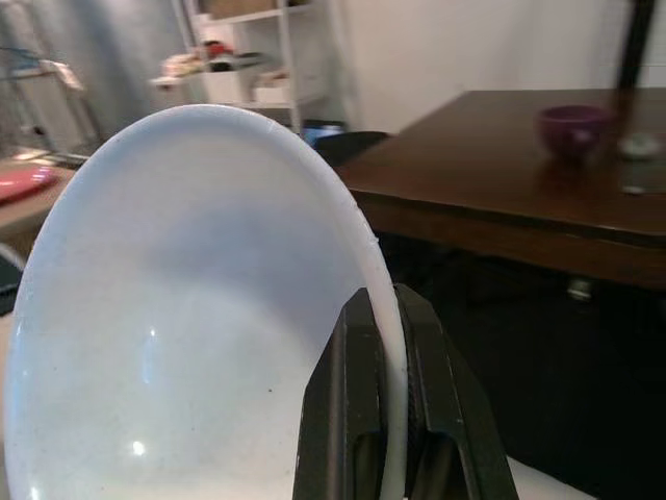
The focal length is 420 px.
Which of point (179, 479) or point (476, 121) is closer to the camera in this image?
point (179, 479)

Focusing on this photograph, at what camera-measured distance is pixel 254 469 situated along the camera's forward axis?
12.5 cm

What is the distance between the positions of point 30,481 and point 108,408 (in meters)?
0.030

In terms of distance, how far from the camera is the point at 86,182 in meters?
0.134

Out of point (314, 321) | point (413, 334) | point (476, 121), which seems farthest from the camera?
point (476, 121)

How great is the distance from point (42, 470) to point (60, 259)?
0.228ft

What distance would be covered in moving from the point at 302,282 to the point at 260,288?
2.0 centimetres

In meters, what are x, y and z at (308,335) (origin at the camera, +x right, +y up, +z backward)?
(-0.007, -0.026, -0.124)

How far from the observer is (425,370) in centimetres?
7.1

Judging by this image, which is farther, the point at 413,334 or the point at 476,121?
the point at 476,121

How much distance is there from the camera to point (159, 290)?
0.501ft

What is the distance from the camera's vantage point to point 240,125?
99 mm

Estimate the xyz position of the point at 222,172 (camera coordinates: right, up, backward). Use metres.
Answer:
(-0.032, 0.021, -0.121)

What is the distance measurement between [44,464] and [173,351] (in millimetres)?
53

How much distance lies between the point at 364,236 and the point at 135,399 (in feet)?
0.375

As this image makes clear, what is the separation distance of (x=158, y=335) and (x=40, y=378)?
4.2cm

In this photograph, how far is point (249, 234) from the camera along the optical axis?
0.131m

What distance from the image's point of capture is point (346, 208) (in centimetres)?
8.3

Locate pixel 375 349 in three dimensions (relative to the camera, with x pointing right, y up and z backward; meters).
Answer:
(0.008, -0.018, -0.074)

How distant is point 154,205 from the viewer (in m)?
0.139

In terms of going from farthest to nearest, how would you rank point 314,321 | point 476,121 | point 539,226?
point 476,121 → point 539,226 → point 314,321

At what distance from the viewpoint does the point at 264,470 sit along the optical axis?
12.3 cm

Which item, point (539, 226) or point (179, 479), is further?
point (539, 226)
